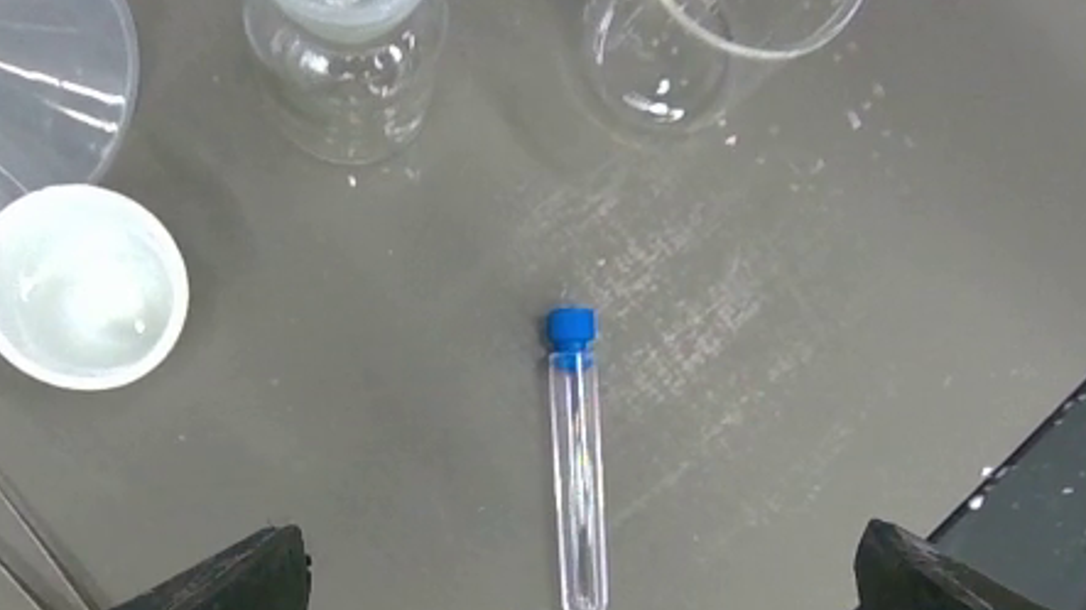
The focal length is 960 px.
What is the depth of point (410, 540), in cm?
26.5
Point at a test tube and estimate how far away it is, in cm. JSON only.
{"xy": [572, 327], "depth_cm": 26.6}
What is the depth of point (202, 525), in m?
0.254
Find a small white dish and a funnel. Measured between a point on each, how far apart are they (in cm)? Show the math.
Small white dish: pixel (77, 268), depth ≈ 22.0 cm
Funnel: pixel (11, 60), depth ≈ 22.4 cm
Offset across the image ≈ 5.3 cm
Depth offset = 22.4 - 22.0 = 0.4 cm
Distance = √(offset across the image² + depth offset²) = √(5.3² + 0.4²) = 5.3 cm
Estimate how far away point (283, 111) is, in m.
0.238
